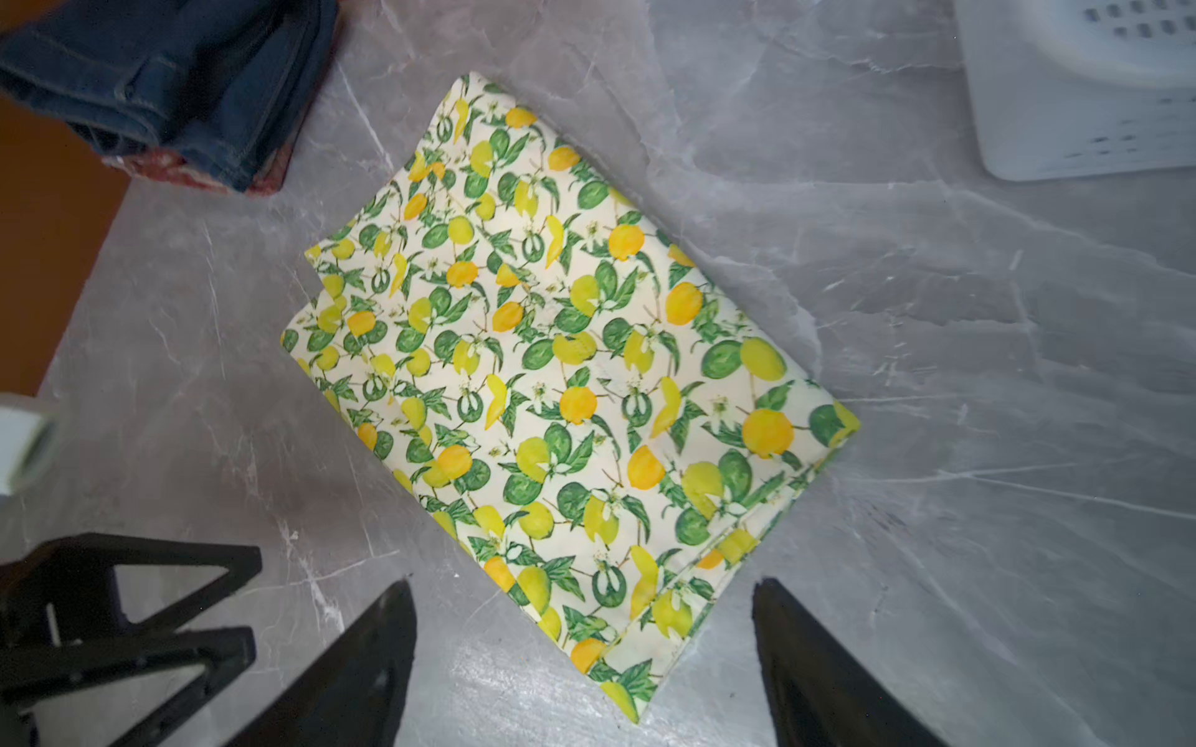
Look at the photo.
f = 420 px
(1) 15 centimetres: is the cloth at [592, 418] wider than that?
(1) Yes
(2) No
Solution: 1
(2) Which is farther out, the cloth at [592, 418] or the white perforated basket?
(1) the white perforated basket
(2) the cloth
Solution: 2
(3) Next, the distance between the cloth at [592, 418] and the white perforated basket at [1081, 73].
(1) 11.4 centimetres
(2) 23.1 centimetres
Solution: 2
